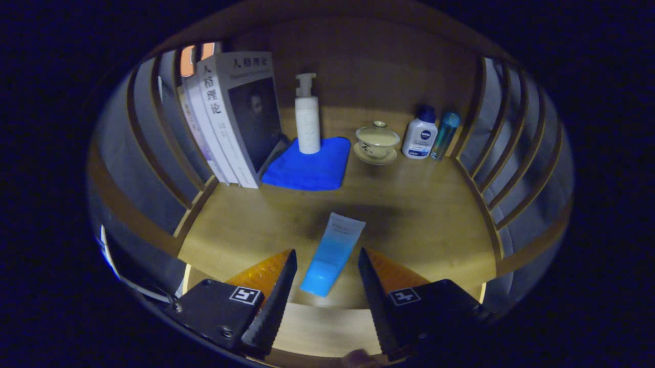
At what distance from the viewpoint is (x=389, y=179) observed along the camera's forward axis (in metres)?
0.254

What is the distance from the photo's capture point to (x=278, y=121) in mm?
284

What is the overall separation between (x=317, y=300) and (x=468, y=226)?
0.236m

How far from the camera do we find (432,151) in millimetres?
295

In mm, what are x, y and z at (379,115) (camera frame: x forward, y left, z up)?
(275, -90, 151)

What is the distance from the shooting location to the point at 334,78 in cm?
22.7

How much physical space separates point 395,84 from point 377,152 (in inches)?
5.96

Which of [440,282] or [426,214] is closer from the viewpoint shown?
[440,282]

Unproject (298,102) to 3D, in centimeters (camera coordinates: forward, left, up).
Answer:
(23.0, 5.4, 15.3)

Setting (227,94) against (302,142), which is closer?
(227,94)

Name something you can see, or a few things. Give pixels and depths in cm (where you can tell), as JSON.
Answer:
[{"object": "blue tube", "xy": [332, 254]}, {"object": "wooden countertop", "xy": [419, 220], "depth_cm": 19.6}, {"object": "blue-capped bottle", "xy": [419, 137], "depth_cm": 26.0}]

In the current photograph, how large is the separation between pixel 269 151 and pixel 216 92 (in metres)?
0.161

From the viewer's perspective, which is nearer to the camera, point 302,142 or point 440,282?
point 440,282

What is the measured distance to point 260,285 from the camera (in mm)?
79

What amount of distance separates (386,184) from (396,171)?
1.72 inches

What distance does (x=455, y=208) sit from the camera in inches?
8.04

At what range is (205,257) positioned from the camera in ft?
0.488

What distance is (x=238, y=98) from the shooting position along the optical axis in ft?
0.509
